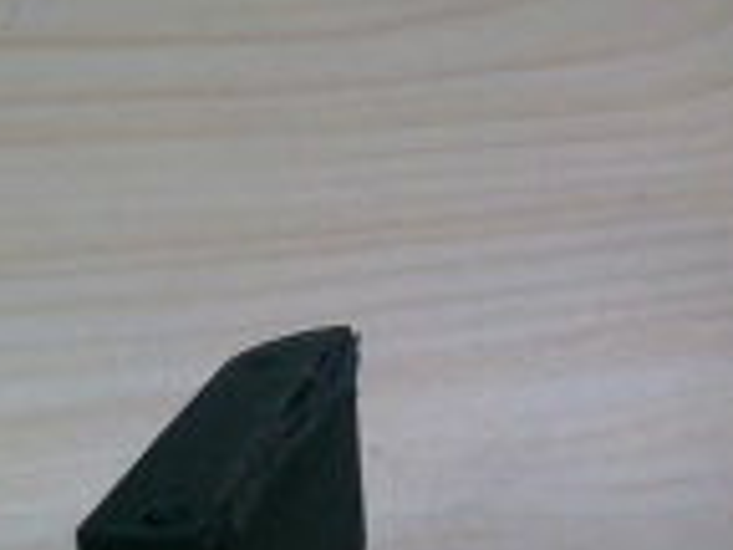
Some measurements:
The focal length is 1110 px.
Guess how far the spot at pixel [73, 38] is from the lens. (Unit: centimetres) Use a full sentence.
From where the picture was taken, the spot at pixel [73, 38] is about 22.1 cm away.

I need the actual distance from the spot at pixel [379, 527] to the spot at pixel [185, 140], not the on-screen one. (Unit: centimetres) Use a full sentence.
The 3D distance between the spot at pixel [379, 527] and the spot at pixel [185, 140] comes to 8.2 cm.

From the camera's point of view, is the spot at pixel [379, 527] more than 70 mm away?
Yep.

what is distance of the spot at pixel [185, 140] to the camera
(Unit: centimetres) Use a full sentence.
The estimated depth of the spot at pixel [185, 140] from the camera is 20.6 cm.

